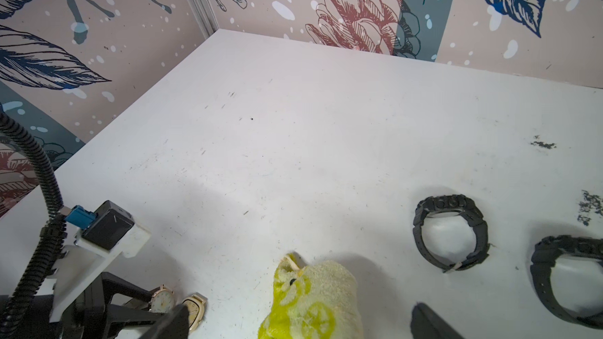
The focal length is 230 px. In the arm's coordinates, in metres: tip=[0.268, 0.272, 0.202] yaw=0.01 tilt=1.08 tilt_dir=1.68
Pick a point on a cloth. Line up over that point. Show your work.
Cloth: at (311, 323)
Going straight down, the gripper lands at: (325, 335)
Error right in the picture ~ -0.012 m
Error up in the picture ~ 0.008 m
Picture right, in the arm's axes = (cos(yaw), sin(yaw)) = (cos(0.01), sin(0.01)) = (1.000, 0.010)
Picture up, in the arm's axes = (-sin(yaw), cos(yaw)) = (-0.010, 1.000)
Move = error right * picture right + error up * picture up = -0.012 * (1.000, 0.010) + 0.008 * (-0.010, 1.000) = (-0.012, 0.008) m
Target = tip + move = (0.268, 0.272) + (-0.012, 0.008) = (0.256, 0.280) m
Distance to move = sqrt((-0.012)**2 + 0.008**2) = 0.014 m
Lined up before the move (within 0.02 m)? 0.014 < 0.02, so yes
